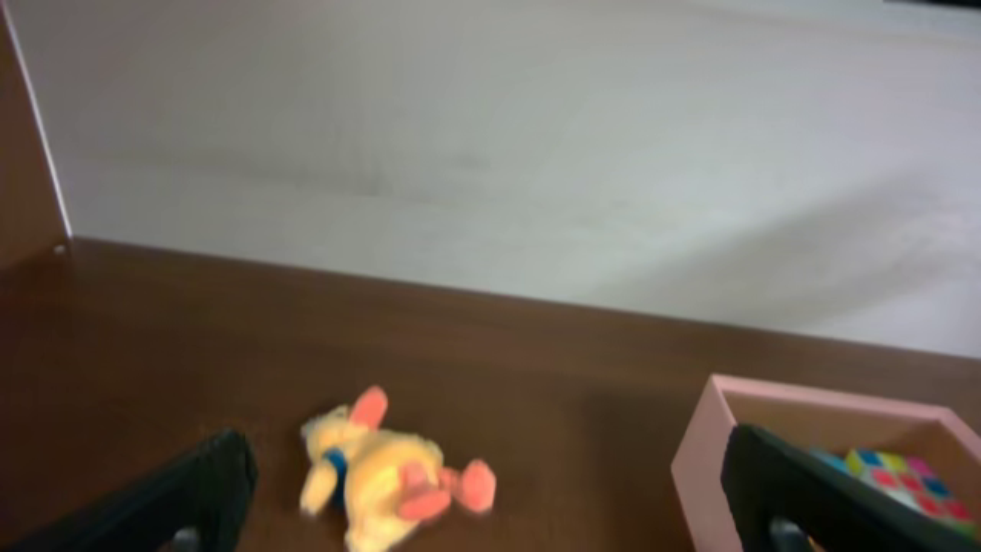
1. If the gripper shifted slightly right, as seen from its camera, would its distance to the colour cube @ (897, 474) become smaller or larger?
Smaller.
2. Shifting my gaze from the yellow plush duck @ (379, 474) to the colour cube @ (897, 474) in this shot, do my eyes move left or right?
Right.
